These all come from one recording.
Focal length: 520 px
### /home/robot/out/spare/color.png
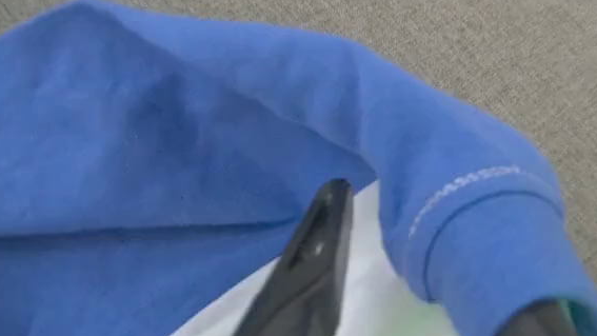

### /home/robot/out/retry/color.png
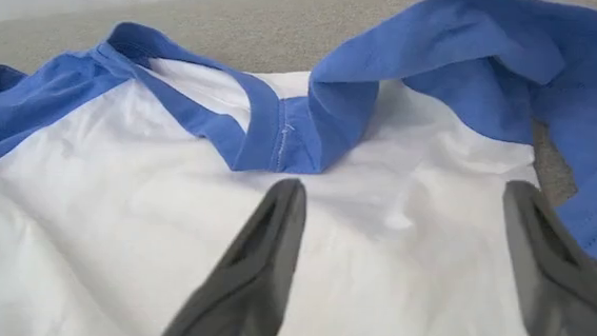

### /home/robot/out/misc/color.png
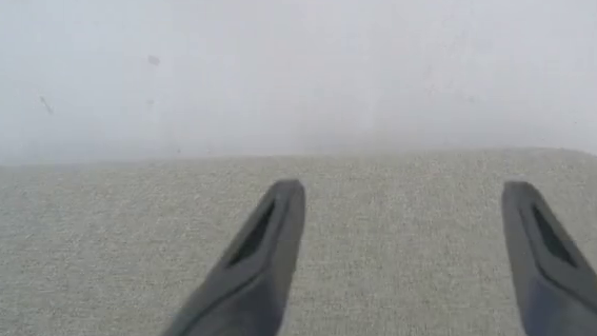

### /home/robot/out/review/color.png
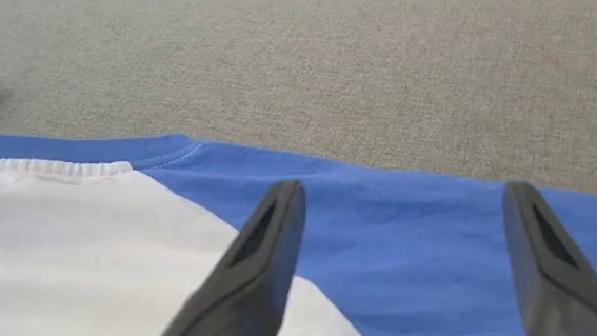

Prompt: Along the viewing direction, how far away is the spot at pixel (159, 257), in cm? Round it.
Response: About 24 centimetres

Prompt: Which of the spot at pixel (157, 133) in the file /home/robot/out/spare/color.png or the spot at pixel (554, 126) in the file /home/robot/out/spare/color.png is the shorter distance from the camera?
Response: The spot at pixel (157, 133) in the file /home/robot/out/spare/color.png

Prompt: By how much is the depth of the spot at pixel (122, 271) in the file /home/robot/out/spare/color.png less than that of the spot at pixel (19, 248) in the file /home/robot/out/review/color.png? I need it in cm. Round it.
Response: 11 centimetres

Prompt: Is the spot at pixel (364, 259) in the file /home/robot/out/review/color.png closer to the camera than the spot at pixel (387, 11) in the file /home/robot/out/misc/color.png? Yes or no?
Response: Yes

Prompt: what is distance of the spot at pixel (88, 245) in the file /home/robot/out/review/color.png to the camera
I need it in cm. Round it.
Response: About 25 centimetres

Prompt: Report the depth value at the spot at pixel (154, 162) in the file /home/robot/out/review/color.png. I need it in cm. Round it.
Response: About 28 centimetres

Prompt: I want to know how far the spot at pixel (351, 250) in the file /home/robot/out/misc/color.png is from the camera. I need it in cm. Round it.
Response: About 35 centimetres

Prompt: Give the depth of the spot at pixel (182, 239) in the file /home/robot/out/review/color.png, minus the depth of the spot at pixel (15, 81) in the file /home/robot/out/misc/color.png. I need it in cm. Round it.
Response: -34 centimetres

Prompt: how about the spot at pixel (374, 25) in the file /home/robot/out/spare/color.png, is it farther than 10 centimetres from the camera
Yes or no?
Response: Yes

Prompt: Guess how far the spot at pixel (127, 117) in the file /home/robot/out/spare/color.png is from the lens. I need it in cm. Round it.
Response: About 15 centimetres

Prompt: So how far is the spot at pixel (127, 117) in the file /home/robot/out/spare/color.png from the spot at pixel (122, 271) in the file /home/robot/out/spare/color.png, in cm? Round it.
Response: About 4 centimetres

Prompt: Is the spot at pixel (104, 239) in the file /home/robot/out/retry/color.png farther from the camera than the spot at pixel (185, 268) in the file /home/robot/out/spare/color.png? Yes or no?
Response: Yes

